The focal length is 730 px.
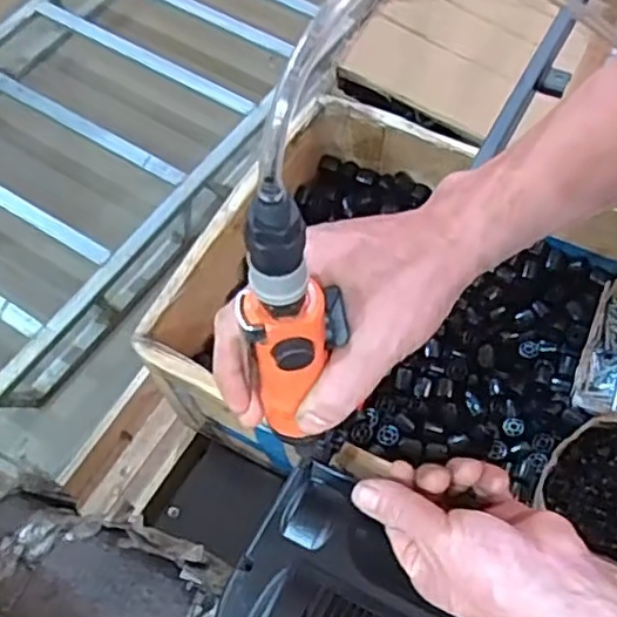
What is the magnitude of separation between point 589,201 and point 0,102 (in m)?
2.016

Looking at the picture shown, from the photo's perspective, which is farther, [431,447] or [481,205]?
[431,447]

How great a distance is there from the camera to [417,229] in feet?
1.206

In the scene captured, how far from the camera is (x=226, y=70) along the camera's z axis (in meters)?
2.120

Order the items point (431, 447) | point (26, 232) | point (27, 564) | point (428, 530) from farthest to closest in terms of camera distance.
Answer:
point (26, 232)
point (431, 447)
point (27, 564)
point (428, 530)

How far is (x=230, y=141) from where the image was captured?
174.6cm

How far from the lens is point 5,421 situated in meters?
1.572

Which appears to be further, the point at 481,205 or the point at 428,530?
the point at 428,530

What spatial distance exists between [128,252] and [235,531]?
1.018 m

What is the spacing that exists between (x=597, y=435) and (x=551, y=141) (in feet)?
1.312

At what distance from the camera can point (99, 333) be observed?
5.486ft

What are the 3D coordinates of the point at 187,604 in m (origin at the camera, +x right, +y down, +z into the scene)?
(-0.087, 0.216, 0.524)

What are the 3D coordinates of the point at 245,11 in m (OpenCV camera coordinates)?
(-0.171, -0.845, 2.199)

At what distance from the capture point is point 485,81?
856 millimetres

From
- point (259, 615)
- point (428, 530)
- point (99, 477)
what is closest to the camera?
point (428, 530)

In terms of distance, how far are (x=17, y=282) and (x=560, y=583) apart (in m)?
1.558

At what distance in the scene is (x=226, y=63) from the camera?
2112mm

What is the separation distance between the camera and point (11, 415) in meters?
1.581

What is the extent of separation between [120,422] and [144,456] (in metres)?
0.057

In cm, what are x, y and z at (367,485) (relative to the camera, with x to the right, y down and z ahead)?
(3.8, 11.2, 45.2)

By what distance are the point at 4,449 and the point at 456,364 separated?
3.701 feet

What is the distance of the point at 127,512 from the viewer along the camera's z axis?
0.592m

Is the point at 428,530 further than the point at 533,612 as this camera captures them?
Yes
